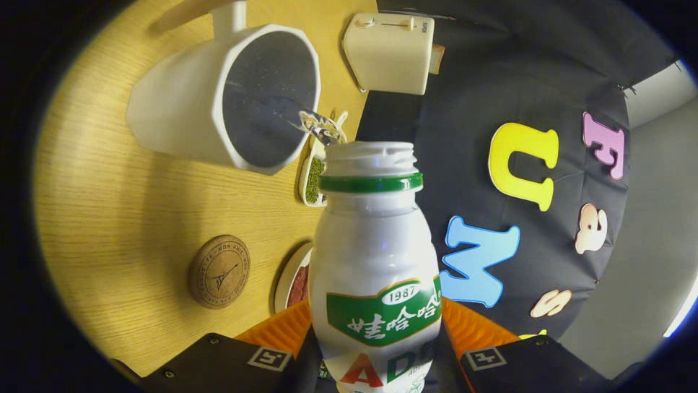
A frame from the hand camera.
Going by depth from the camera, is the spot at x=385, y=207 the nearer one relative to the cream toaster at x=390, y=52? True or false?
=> True
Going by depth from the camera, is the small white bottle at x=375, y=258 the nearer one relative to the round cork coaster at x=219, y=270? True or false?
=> True
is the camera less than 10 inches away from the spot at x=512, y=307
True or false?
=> False
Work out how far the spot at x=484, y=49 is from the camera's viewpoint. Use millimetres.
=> Around 683 millimetres
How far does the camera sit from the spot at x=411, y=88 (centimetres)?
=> Around 52.3 centimetres
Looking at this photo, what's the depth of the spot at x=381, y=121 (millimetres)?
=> Around 770 millimetres
